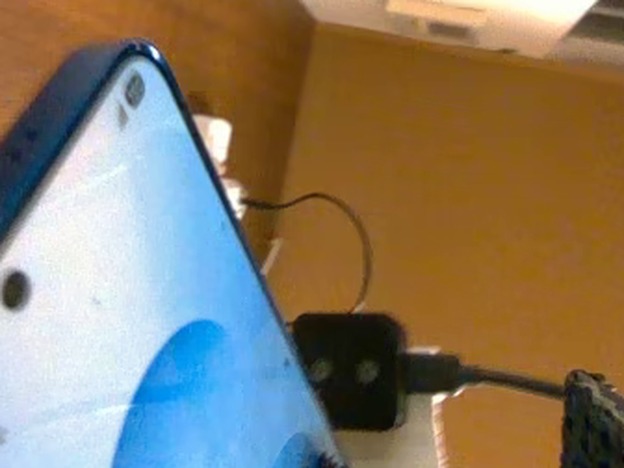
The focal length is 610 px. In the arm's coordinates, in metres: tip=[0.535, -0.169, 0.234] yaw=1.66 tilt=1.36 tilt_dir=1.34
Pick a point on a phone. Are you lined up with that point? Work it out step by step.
Phone: pixel (60, 387)
Where the gripper would land, going straight down: (232, 381)
Gap right in the picture ≈ -0.022 m
Gap up in the picture ≈ 0.036 m
Picture right, in the arm's axes = (cos(yaw), sin(yaw)) = (cos(1.66), sin(1.66)) = (-0.089, 0.996)
Picture up, in the arm's axes = (-sin(yaw), cos(yaw)) = (-0.996, -0.089)
Move = gap right × picture right + gap up × picture up = -0.022 × (-0.089, 0.996) + 0.036 × (-0.996, -0.089) = (-0.034, -0.025) m
New position = tip + move = (0.535, -0.169) + (-0.034, -0.025) = (0.501, -0.194) m
Distance to move = √((-0.034)² + (-0.025)²) = 0.042 m
Lined up (within 0.02 m)? 0.042 ≥ 0.02, so no
